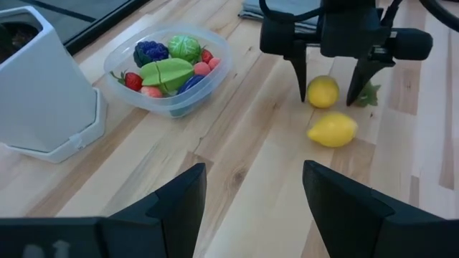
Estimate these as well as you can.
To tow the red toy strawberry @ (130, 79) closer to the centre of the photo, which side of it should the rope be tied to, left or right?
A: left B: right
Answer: B: right
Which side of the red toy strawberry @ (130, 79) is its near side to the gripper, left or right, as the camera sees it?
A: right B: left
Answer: A: right
